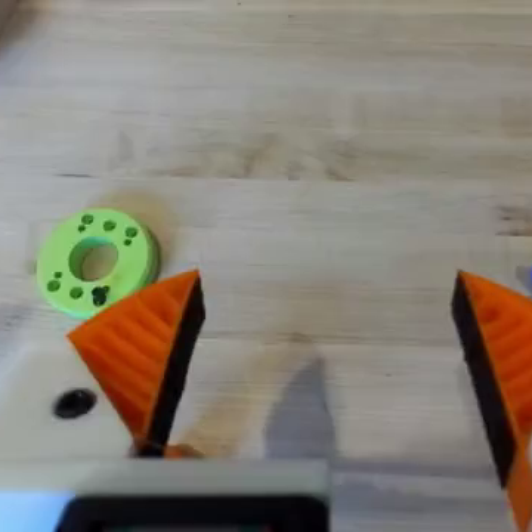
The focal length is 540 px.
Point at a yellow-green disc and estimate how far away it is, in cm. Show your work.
Pixel: (96, 228)
Edge pixels: (40, 290), (146, 229)
Apparent size = sqrt((146 - 40)^2 + (290 - 229)^2) = 122 px
Real size ≈ 9.1 cm
Depth = focal length * real size / apparent size = 540 * 9.1 / 122 = 40.3 cm
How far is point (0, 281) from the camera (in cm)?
43.2
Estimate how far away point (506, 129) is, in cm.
47.0
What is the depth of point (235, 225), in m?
0.444
